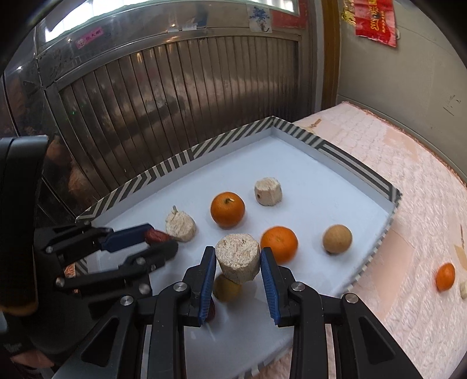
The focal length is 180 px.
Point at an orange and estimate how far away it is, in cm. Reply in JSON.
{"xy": [282, 241], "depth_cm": 13.3}
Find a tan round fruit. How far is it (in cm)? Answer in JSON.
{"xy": [338, 237], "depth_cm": 13.1}
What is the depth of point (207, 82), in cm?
30.1
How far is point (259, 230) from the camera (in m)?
0.171
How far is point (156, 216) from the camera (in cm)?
19.4
